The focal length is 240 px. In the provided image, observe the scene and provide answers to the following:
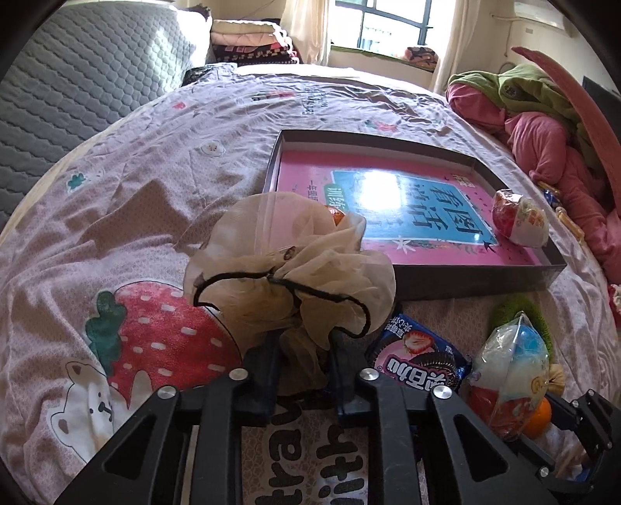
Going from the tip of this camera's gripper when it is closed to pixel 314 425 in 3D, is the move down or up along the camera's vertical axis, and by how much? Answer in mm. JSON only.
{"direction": "down", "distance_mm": 43}

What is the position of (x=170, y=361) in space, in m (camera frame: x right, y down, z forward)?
(-0.071, 0.050, 0.104)

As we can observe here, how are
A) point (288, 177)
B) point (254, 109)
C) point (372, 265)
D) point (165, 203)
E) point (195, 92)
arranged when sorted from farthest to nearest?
point (195, 92) → point (254, 109) → point (288, 177) → point (165, 203) → point (372, 265)

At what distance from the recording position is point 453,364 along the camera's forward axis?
10.0 centimetres

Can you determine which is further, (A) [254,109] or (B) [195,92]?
(B) [195,92]

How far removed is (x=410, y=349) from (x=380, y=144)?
0.272 metres

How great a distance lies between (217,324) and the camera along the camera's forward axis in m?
0.121

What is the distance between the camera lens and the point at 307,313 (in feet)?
0.322

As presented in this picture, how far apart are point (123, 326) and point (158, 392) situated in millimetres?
80

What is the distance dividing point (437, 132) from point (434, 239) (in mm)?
414

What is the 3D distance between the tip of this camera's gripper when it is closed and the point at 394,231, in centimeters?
11.3

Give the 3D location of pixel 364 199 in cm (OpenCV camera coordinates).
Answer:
(5.5, -6.3, 21.6)

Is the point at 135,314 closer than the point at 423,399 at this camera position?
No

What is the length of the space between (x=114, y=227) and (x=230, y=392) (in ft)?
0.680

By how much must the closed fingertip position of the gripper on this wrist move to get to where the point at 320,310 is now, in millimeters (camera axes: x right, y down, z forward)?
(6, -17, -33)

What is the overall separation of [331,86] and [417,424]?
2.554 feet

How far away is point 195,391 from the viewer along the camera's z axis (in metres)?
0.070

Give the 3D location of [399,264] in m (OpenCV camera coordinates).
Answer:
(0.050, -0.001, 0.122)

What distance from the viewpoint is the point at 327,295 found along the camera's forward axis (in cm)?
9.0

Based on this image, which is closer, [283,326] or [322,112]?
[283,326]

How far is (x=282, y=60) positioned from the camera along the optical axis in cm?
126.7

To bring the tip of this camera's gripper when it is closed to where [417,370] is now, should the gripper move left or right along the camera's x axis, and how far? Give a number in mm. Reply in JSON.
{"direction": "right", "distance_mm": 54}

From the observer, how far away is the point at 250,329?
10.8 centimetres

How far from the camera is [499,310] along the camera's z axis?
0.131 meters

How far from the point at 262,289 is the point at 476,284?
0.473 feet

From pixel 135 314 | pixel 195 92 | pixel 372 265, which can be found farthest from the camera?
pixel 195 92

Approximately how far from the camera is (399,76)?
6.425 ft
